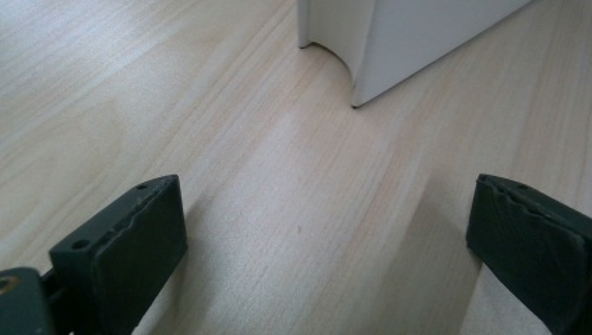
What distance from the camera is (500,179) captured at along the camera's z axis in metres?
0.081

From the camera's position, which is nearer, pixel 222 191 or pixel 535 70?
pixel 222 191

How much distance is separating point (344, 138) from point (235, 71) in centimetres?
5.7

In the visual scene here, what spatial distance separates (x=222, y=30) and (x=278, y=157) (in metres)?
0.075

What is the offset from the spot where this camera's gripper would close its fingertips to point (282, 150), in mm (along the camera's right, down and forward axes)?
(-15, -14, 1)

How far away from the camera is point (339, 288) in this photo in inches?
3.65

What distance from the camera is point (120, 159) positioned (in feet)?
0.369

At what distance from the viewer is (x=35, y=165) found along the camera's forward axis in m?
0.111

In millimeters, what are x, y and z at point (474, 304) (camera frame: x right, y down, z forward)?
(53, 41, 90)

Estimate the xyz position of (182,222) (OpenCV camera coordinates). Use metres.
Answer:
(-0.032, 0.015, 0.085)

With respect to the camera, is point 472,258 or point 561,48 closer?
point 472,258

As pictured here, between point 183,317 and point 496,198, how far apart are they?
0.092m

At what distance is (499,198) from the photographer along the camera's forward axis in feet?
0.243

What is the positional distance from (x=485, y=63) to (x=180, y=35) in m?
0.140

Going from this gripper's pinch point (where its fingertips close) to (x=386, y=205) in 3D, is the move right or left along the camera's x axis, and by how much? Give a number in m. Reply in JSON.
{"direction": "right", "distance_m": 0.021}

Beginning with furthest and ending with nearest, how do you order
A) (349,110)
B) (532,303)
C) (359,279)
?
(349,110) → (359,279) → (532,303)

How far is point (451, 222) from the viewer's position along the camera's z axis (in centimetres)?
10.2

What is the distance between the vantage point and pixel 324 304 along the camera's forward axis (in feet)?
0.297

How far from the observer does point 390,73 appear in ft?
0.391

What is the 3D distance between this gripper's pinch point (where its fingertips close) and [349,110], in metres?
0.034

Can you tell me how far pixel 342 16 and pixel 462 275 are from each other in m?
0.099

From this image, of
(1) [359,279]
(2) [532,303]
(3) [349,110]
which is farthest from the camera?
(3) [349,110]

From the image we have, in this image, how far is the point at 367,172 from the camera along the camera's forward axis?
11.0 centimetres

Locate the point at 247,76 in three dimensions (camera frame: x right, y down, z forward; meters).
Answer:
(-0.021, -0.040, 0.131)

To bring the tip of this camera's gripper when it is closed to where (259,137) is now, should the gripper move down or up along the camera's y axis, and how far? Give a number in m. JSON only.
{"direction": "up", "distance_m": 0.019}

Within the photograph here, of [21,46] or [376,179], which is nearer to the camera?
[376,179]

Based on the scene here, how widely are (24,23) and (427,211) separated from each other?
0.198 meters
